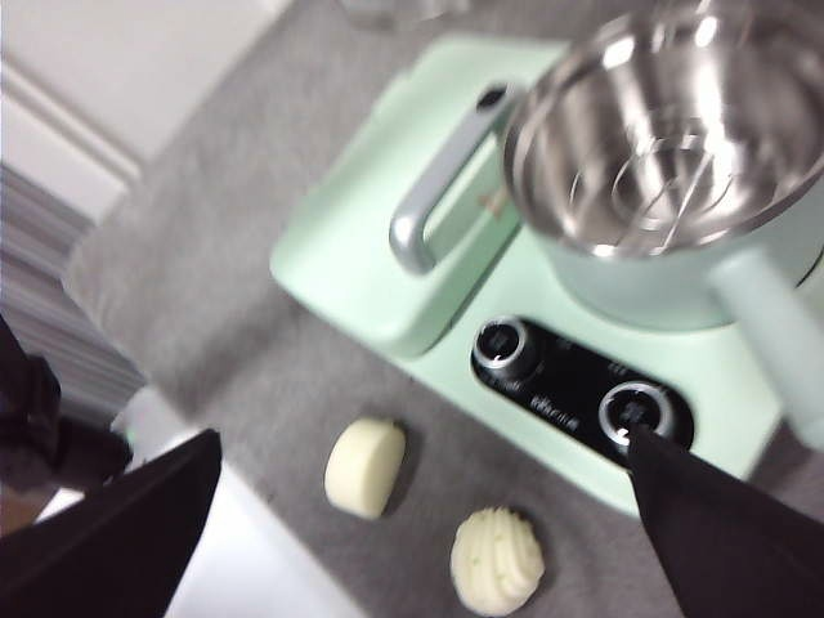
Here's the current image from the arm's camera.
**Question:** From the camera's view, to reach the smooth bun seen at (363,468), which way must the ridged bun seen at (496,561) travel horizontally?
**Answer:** Left.

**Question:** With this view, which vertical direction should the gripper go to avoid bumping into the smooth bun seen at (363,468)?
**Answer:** Up.

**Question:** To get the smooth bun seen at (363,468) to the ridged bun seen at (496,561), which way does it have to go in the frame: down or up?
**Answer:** Down.

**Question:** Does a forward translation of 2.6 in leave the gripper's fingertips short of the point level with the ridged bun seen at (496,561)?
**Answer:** Yep.

